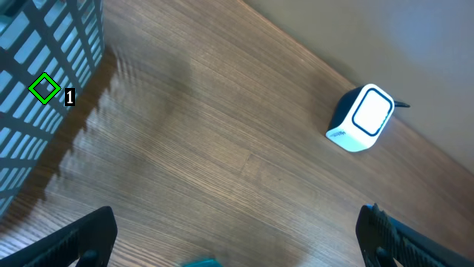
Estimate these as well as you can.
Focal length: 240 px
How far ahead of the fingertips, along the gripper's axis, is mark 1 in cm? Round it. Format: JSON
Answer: {"value_cm": 16}
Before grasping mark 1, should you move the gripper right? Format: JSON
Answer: {"value": false}
